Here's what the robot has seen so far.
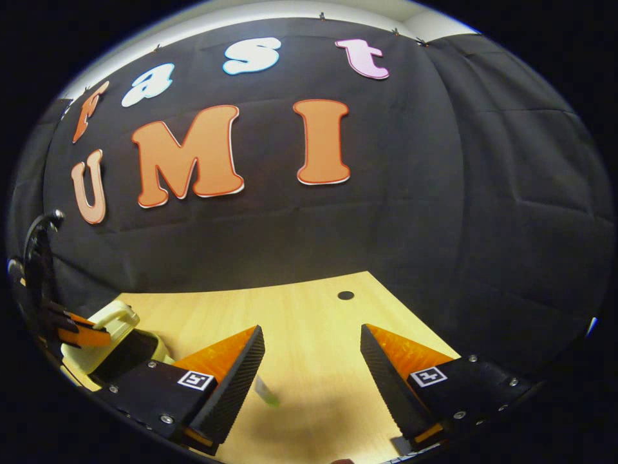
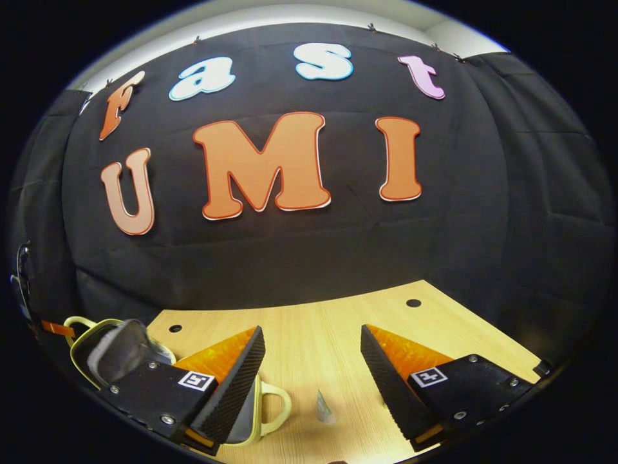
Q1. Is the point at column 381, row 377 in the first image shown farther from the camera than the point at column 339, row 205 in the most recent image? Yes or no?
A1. no

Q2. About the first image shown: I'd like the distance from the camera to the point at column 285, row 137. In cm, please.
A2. ~54.2 cm

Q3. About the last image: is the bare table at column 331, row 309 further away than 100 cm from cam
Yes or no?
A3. no

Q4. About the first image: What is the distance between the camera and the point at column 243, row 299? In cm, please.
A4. ~64.5 cm

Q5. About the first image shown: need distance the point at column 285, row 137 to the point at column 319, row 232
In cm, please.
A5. ~35.7 cm

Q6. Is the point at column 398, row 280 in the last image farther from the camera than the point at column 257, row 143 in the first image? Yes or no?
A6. yes

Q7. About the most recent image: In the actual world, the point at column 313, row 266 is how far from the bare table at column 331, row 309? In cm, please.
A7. ~18.7 cm

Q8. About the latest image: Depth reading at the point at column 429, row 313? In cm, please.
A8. ~54.4 cm

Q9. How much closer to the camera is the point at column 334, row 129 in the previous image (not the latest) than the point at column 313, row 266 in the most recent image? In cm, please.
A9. 9.5 cm

